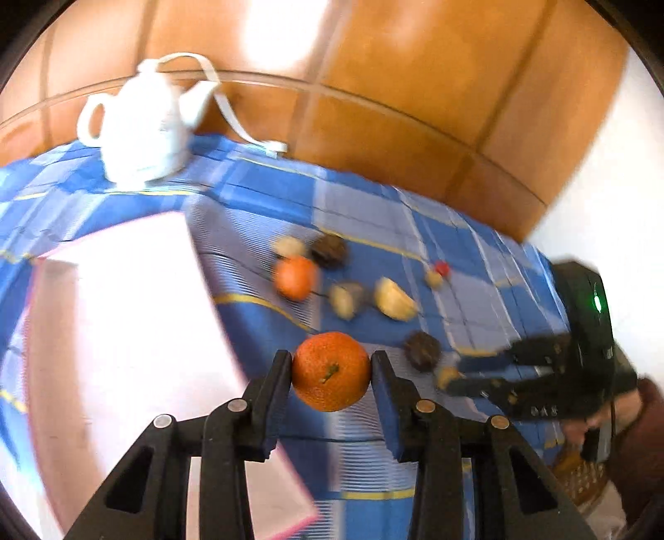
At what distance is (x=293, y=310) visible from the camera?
0.795ft

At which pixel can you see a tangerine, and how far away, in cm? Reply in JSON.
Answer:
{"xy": [331, 371], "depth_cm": 10.7}

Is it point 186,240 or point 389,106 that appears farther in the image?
point 389,106

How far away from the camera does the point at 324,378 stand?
10.6cm

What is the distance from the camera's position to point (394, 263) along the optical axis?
343 millimetres

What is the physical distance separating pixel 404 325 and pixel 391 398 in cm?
20.5

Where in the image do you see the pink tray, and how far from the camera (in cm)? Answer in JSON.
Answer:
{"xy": [137, 332], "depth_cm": 16.9}

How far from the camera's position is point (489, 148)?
0.445 meters

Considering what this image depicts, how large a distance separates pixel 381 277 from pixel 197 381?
23.9 centimetres

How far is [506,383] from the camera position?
156 mm

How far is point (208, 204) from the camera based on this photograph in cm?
28.0

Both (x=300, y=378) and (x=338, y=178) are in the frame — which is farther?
(x=338, y=178)

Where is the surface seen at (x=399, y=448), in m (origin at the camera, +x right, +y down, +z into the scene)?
(0.021, 0.047, 0.063)

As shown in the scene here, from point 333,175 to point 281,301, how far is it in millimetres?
318

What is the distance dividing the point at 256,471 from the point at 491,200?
742mm

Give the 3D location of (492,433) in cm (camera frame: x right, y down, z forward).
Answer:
(5.0, 4.4, 5.7)

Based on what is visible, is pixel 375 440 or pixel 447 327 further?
pixel 447 327

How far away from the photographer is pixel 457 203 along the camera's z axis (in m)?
0.573

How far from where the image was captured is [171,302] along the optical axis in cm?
19.8
